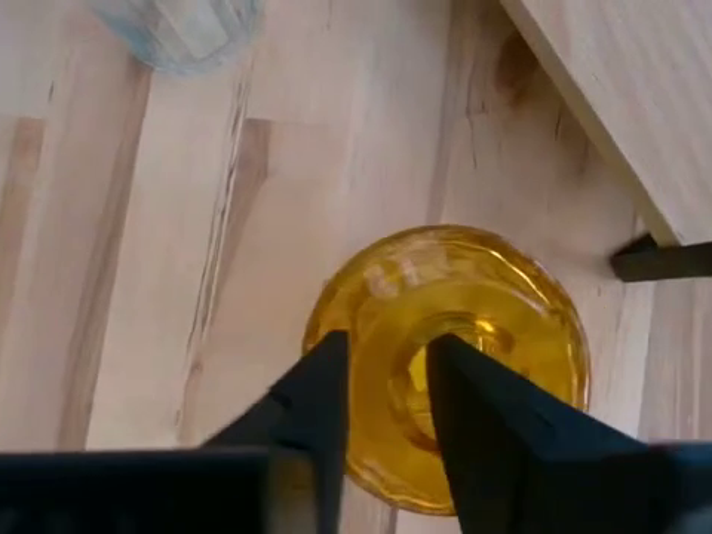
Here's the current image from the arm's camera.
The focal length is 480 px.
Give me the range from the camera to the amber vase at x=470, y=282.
0.105 metres
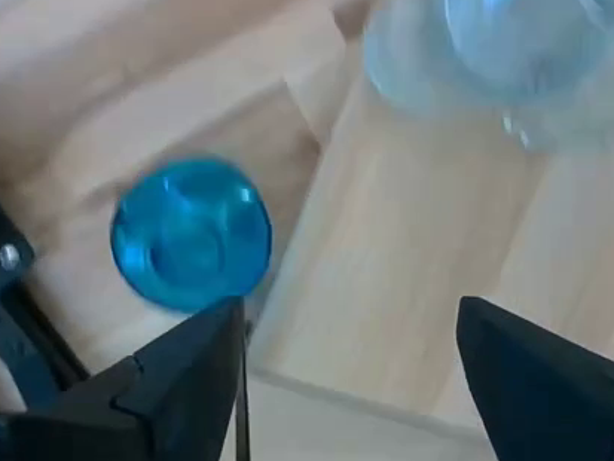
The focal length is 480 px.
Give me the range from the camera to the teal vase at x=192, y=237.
0.176 metres
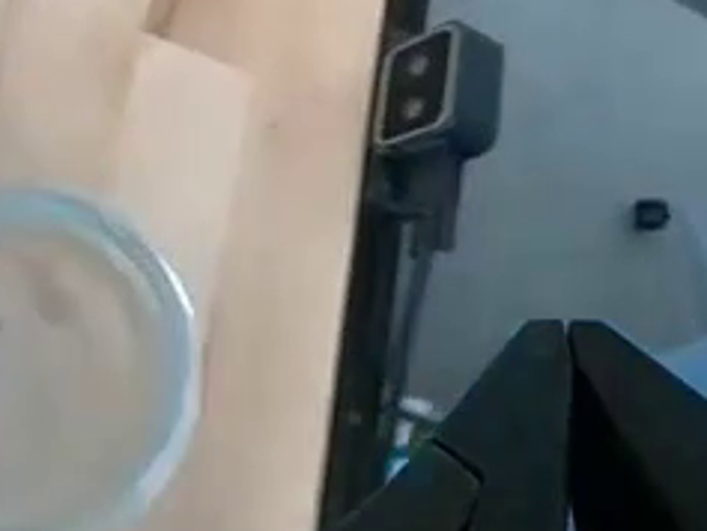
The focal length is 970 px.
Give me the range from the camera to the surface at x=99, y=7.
0.347 metres
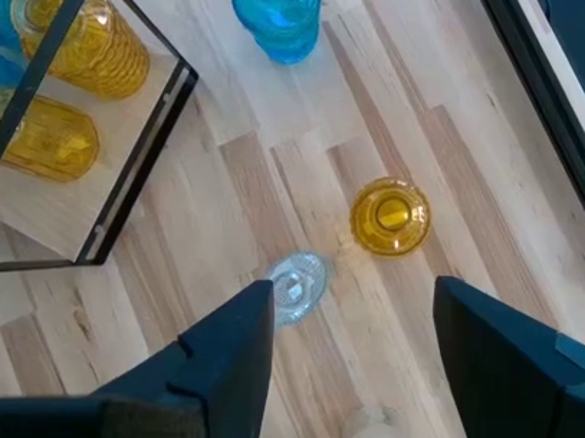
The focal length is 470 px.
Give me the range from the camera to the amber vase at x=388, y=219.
0.322 metres
